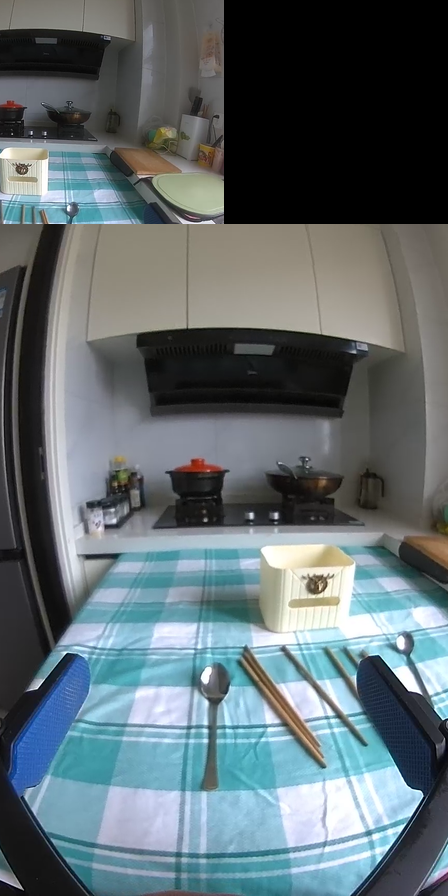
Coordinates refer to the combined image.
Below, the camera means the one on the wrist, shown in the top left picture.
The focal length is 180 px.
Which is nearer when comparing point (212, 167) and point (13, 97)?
point (212, 167)

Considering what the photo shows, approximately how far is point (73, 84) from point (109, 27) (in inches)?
23.34

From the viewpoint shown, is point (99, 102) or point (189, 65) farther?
point (99, 102)

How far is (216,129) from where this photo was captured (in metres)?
0.905

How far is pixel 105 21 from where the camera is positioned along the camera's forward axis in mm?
1194

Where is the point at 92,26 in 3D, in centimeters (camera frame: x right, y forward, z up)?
(-9.9, 116.9, 60.7)

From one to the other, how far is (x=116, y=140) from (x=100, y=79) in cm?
62.2

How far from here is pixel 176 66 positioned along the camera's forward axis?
43.64 inches

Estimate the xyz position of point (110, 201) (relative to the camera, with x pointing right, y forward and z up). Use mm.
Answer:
(4, 527, -284)

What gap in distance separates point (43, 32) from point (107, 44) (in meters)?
0.454

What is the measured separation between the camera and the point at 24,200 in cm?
44.5

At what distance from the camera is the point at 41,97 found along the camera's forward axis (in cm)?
144.3

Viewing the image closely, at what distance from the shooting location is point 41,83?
4.707 ft

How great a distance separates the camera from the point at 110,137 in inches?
51.14

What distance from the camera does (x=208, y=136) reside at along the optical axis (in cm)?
96.0

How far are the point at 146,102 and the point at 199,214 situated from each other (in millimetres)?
873

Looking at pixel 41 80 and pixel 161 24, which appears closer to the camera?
pixel 161 24
